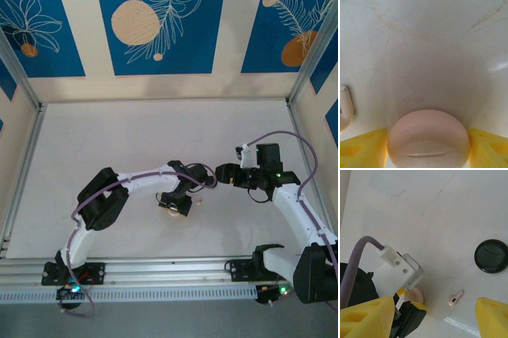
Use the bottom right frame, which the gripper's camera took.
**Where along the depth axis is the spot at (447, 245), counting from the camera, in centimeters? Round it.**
26 cm.

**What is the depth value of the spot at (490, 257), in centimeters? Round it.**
18 cm.

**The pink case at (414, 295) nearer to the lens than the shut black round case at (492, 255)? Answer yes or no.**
No.

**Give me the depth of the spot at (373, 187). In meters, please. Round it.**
0.50 m.

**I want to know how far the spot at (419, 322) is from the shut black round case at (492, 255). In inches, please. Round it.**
6 in.

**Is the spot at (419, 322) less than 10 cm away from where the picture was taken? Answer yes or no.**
No.

